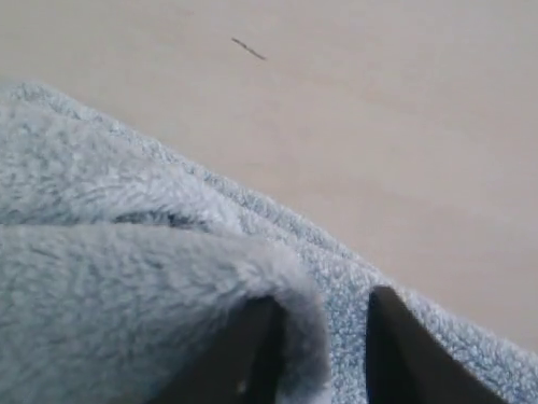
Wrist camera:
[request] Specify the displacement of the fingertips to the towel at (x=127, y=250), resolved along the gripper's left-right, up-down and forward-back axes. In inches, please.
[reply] 1.7 to the left / 0.7 up / 0.2 forward
